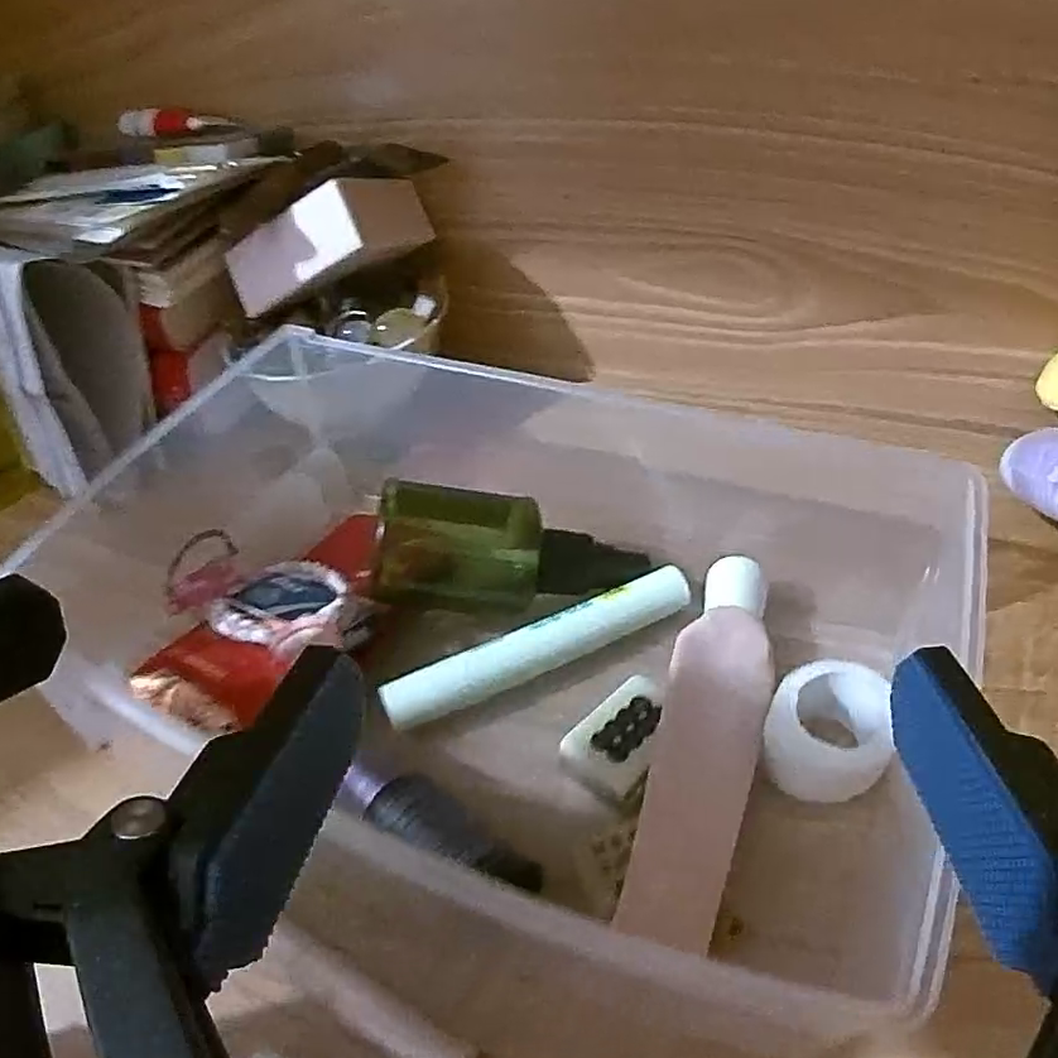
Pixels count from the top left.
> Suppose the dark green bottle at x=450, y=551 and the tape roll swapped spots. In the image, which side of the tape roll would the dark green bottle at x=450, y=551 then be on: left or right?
right
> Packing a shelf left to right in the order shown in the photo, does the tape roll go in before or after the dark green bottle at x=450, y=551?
after
